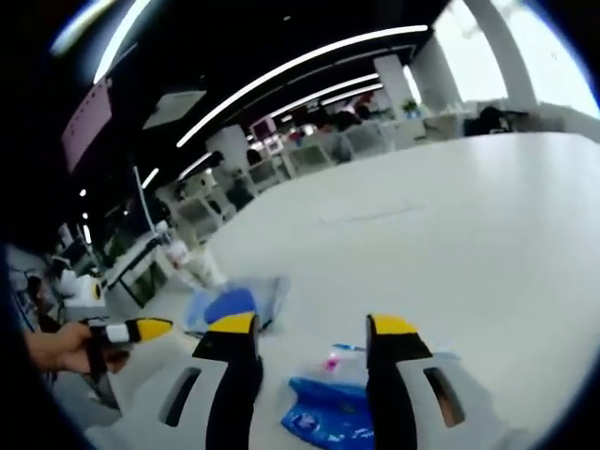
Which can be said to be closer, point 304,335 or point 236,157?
point 304,335

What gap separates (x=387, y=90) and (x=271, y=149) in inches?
144.06

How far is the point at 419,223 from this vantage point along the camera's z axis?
12.13 inches

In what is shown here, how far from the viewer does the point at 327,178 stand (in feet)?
2.656

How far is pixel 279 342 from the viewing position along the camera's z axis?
0.213 meters

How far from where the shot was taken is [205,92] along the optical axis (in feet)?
7.848

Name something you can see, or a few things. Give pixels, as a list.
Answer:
- tissue pack [328,417]

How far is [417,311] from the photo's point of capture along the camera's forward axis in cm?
17.8

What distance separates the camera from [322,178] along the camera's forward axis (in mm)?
837

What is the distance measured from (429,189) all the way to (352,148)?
6.189 feet

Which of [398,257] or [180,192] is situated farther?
[180,192]

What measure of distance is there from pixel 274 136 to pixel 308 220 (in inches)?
129.56

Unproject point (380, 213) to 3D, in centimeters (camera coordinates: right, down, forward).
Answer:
(14.5, -3.2, 39.1)

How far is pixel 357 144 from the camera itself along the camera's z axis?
6.718 ft

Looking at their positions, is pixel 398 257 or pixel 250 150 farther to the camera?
pixel 250 150

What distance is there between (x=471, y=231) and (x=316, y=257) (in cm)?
26.8

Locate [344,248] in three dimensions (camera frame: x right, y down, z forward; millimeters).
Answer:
(60, 35, 338)

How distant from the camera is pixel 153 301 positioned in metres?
0.442
